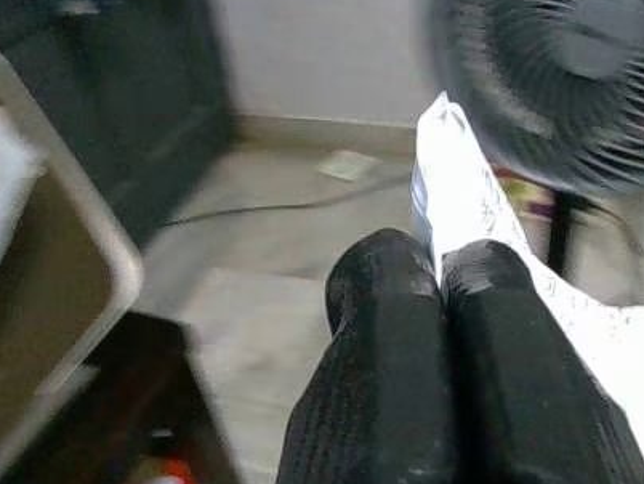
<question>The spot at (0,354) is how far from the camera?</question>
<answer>around 0.410m</answer>
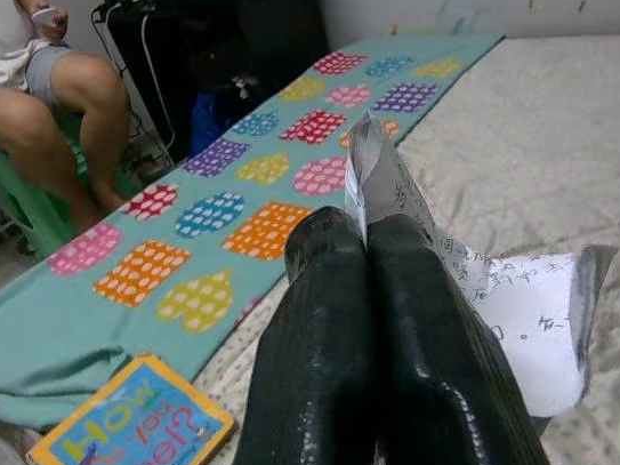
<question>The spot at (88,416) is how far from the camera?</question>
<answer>around 0.562m</answer>
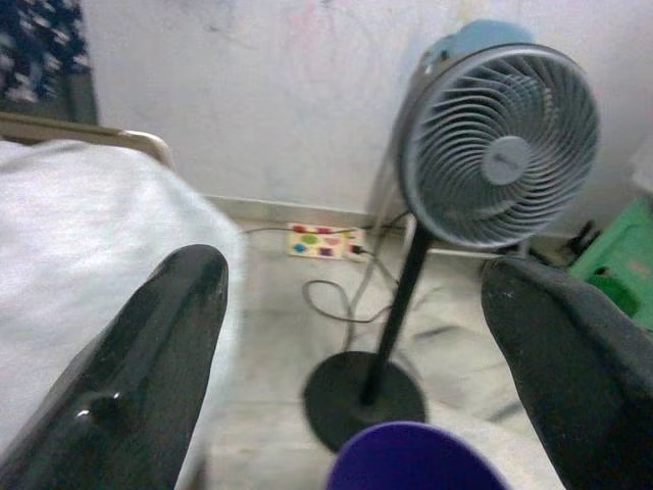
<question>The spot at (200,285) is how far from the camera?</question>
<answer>around 0.080m</answer>
